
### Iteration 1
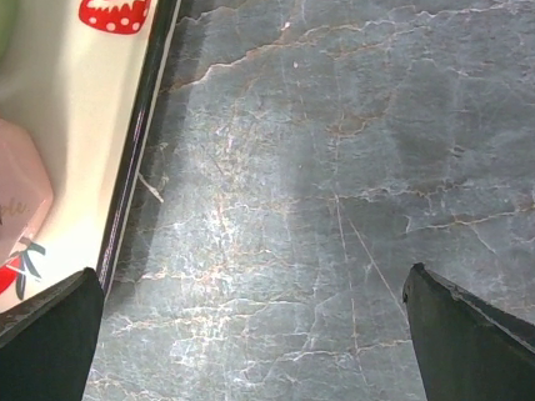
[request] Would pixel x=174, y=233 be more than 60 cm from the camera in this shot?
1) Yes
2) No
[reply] 2)
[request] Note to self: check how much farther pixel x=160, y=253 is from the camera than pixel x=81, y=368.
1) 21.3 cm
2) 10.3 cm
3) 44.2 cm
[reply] 2)
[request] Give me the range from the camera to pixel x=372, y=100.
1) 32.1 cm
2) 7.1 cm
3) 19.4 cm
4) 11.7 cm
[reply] 3)
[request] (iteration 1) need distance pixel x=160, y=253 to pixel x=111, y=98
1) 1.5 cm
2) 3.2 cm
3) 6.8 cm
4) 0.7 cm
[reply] 3)

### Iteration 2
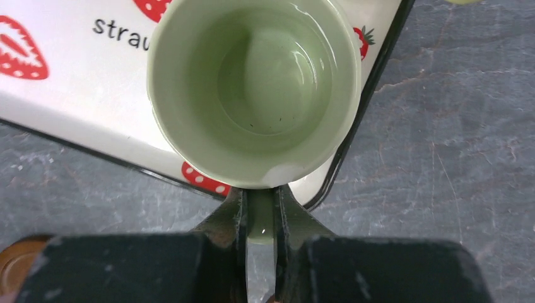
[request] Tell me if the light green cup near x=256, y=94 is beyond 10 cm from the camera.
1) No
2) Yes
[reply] 2)
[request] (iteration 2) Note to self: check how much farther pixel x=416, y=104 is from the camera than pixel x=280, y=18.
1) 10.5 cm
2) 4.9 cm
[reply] 1)
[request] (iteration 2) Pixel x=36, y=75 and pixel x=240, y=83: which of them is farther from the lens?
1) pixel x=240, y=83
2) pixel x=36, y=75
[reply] 2)
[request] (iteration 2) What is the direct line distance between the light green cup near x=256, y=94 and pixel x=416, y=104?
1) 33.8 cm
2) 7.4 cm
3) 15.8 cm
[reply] 3)
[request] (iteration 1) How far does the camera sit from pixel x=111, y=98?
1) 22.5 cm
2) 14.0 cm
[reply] 1)
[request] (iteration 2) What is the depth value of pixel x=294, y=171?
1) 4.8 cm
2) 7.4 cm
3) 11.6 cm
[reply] 3)
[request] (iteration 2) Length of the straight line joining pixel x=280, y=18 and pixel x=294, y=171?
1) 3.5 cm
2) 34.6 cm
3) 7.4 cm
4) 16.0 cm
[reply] 3)
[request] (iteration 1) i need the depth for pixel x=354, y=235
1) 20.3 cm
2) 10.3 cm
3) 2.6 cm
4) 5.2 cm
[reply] 1)
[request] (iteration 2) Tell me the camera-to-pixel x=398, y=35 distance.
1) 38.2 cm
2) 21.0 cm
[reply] 2)
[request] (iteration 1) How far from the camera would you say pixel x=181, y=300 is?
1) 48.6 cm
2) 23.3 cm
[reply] 2)
